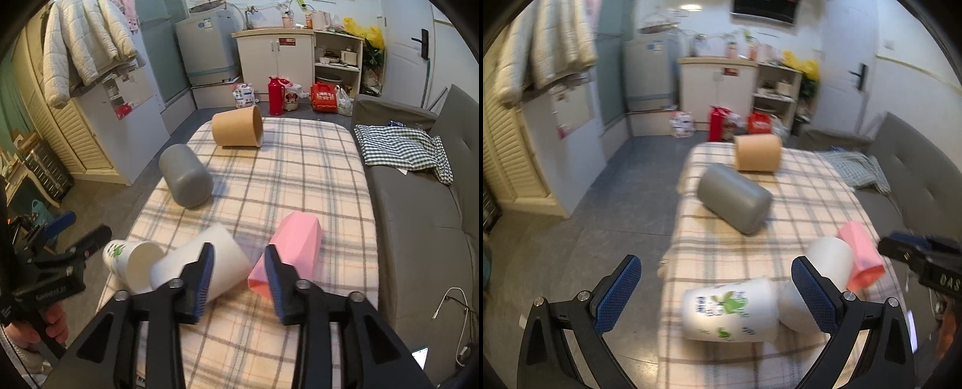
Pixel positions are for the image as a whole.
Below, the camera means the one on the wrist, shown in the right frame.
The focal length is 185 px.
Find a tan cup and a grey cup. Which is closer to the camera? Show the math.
Tan cup: at (757, 152), depth ≈ 34.2 cm
Grey cup: at (734, 197), depth ≈ 24.3 cm
Comparison: 24.3 < 34.2
Closer to the camera: grey cup
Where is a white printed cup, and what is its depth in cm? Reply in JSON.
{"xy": [728, 311], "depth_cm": 13.9}
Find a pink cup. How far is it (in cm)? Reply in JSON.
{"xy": [862, 257], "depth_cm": 17.6}
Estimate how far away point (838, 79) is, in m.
1.162
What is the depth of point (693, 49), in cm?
149.2
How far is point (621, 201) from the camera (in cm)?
103.9
